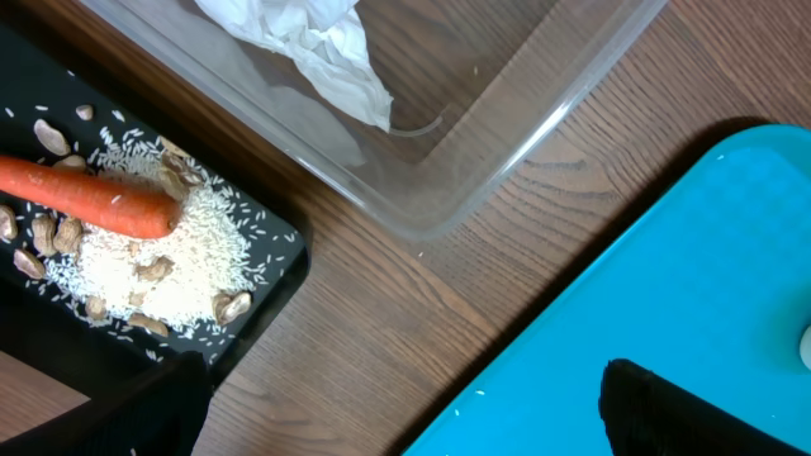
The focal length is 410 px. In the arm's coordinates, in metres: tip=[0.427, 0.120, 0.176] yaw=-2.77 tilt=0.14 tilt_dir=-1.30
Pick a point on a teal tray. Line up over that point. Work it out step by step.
Teal tray: pixel (688, 302)
Going straight down, the gripper lands at: (401, 194)
Gap right in the image ~ 0.202 m
Gap up in the image ~ -0.074 m
Image right, in the arm's axes = (cos(yaw), sin(yaw)) = (cos(-2.77), sin(-2.77)) = (-0.932, -0.363)
Image up, in the arm's axes = (-sin(yaw), cos(yaw)) = (0.363, -0.932)
Move = gap right * image right + gap up * image up = 0.202 * (-0.932, -0.363) + (-0.074) * (0.363, -0.932) = (-0.215, -0.004) m
Goal = tip + move = (0.427, 0.120) + (-0.215, -0.004) = (0.212, 0.116) m
Length of the move = sqrt((-0.215)**2 + (-0.004)**2) = 0.215 m
Lined up already (within 0.02 m)? 0.215 >= 0.02, so no
